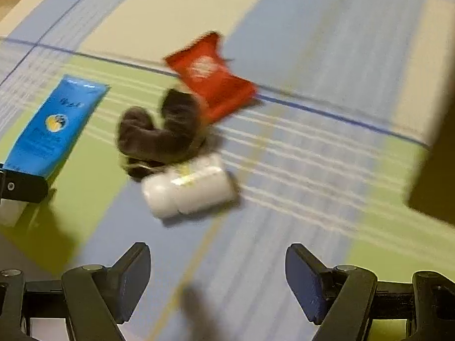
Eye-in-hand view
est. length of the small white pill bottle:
4.8 cm
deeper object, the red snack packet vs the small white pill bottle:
the red snack packet
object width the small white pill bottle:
2.7 cm
